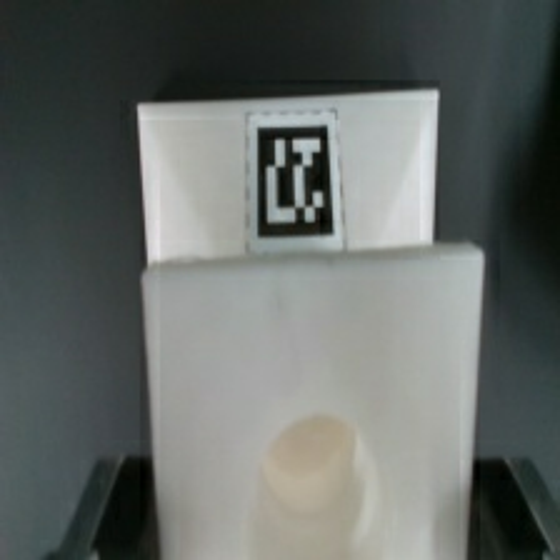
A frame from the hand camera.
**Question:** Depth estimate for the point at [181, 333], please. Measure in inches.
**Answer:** That's 3 inches.

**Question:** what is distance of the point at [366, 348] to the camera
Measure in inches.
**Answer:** Approximately 3 inches.

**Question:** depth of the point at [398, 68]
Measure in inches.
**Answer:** The point at [398, 68] sits about 5 inches away.

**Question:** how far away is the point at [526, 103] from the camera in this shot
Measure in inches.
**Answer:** It's roughly 5 inches from the lens.

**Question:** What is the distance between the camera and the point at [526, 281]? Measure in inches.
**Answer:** Somewhere near 5 inches.

